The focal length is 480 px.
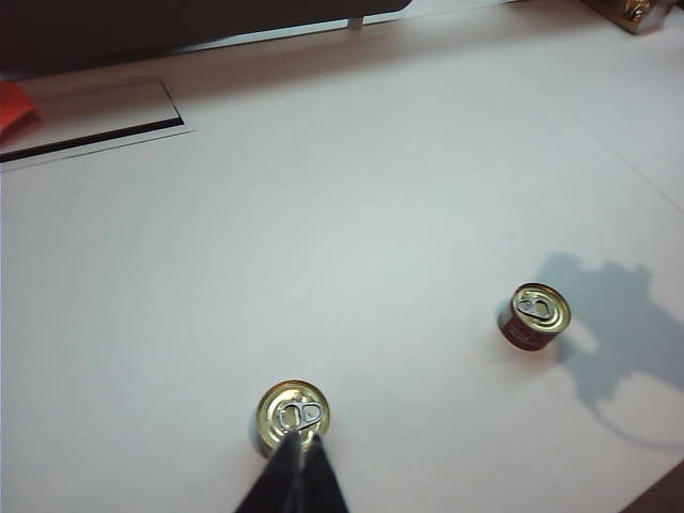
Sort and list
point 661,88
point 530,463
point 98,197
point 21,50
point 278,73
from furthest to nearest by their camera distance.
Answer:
1. point 661,88
2. point 278,73
3. point 21,50
4. point 98,197
5. point 530,463

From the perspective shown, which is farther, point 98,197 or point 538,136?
point 538,136

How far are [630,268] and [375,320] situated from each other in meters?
0.310

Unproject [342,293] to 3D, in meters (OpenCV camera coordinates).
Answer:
(-0.008, 0.035, 0.476)

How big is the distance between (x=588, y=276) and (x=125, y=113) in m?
0.565

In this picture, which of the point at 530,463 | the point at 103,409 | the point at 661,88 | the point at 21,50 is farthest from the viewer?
the point at 661,88

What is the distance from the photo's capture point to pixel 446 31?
0.814 metres

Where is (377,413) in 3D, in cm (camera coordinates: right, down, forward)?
(2.3, 13.1, 41.0)

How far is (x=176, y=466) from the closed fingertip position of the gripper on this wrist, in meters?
0.316

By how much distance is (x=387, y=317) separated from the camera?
0.466 meters

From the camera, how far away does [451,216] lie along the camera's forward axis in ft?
1.840

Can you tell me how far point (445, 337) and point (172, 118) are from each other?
1.348 feet

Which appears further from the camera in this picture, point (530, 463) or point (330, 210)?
point (330, 210)

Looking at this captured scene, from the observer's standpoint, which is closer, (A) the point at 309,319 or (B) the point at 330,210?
(A) the point at 309,319

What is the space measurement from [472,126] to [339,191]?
23.6cm

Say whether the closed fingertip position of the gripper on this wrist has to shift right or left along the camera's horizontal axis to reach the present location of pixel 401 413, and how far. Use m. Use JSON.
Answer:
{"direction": "right", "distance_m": 0.052}

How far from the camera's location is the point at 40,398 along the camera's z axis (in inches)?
14.82

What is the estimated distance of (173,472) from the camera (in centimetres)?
36.0

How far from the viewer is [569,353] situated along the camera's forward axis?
1.553 feet

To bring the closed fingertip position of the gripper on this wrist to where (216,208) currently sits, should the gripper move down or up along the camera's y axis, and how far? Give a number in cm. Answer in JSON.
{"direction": "up", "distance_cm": 9.0}

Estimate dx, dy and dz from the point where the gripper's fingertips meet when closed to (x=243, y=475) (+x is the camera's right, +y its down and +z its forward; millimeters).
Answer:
(-72, 125, 271)

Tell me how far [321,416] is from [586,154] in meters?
0.542

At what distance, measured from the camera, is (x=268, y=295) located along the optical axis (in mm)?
461

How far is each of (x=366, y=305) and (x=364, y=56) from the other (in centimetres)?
43.8

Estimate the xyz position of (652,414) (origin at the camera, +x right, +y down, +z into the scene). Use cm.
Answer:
(27.7, 14.4, 44.8)

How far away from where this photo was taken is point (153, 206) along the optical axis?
504 millimetres

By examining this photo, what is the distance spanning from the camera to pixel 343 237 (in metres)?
0.518
